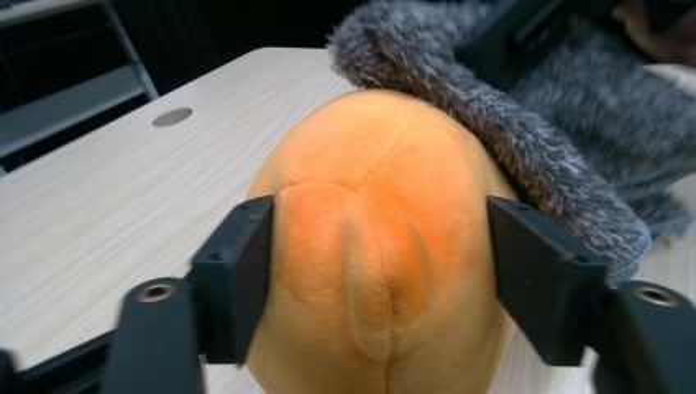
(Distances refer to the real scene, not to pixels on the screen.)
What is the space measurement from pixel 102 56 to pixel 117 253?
1.874 m

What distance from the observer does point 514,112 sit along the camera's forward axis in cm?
11.2

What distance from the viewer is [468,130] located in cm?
11.7

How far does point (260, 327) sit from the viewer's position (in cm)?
8.8

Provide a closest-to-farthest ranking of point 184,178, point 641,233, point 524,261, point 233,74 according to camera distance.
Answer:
point 524,261 < point 641,233 < point 184,178 < point 233,74

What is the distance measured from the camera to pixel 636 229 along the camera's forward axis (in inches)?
4.43

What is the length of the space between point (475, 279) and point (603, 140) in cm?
8.5

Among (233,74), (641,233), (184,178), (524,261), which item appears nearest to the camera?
(524,261)

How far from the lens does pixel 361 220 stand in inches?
3.20

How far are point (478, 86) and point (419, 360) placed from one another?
8.4cm

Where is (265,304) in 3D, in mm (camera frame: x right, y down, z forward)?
(-20, 26, 85)

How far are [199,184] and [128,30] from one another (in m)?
1.811

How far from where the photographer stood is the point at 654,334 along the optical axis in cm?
5.4

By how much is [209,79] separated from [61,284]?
0.376 m

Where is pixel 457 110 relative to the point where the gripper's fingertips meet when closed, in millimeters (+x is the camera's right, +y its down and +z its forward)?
(26, -35, 2)

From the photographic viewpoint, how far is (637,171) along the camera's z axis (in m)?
0.131

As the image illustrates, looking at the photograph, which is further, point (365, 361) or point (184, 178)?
point (184, 178)

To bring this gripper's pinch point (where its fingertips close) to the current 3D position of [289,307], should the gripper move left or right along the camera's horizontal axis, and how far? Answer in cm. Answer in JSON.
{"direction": "left", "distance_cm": 2.3}

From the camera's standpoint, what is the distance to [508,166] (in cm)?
12.0

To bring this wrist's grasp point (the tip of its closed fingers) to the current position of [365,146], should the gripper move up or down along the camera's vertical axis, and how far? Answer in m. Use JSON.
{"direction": "up", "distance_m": 0.020}

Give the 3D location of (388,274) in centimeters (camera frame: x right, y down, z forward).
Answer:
(0.9, 1.7, 7.6)

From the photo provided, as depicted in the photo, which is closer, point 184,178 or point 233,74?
point 184,178

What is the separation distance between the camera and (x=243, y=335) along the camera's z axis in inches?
2.85

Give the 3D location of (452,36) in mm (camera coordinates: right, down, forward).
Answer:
(33, -51, 114)

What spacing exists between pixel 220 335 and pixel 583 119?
5.26 inches

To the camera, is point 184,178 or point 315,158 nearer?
point 315,158

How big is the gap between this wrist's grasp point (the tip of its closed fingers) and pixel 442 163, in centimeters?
3.3
